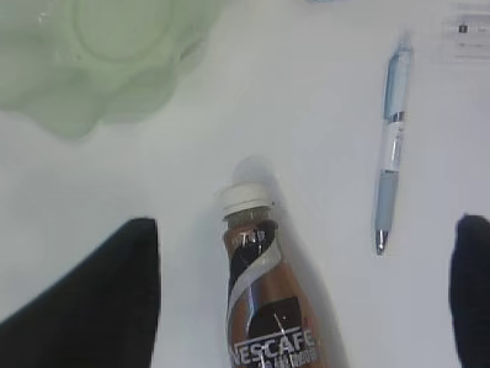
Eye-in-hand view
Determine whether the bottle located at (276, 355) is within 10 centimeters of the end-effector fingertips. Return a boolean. false
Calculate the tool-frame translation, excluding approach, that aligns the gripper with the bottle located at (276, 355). left 1.3 centimeters; down 19.8 centimeters
